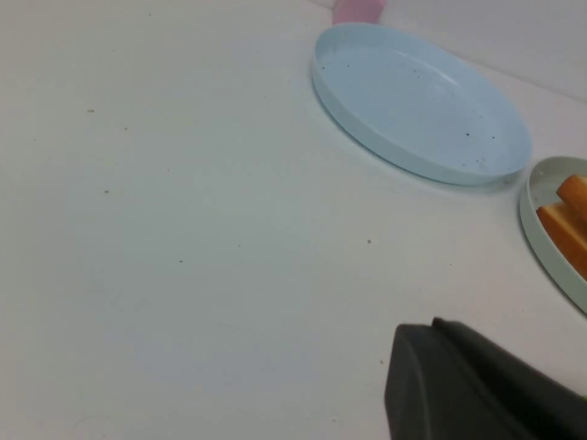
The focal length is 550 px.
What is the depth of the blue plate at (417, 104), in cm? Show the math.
Actual span ~ 18.3 cm
Edges: (314, 53), (527, 164)
Span in pixels = sqrt((527 - 314)**2 + (164 - 53)**2) = 240 px
Depth = focal length * actual span / span in pixels = 550 * 18.3 / 240 = 41.9 cm
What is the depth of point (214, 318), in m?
0.257
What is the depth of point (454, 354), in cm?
10.1
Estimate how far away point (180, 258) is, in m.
0.275
